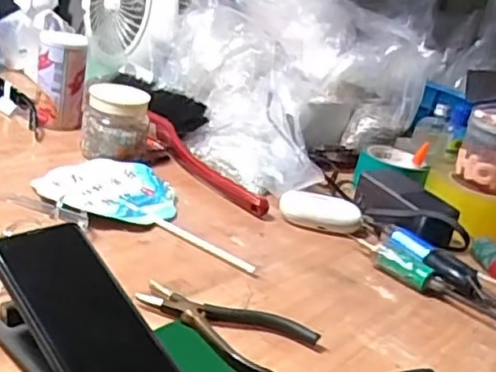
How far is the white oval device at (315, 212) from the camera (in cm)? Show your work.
Edges: (278, 204), (362, 221)
True span ≈ 9.8 cm
Span in pixels = √((362 − 278)² + (221 − 204)²) = 86 px
Focal length ≈ 620 px
Distance = focal length × true span / span in pixels = 620 × 9.8 / 86 = 70.7 cm
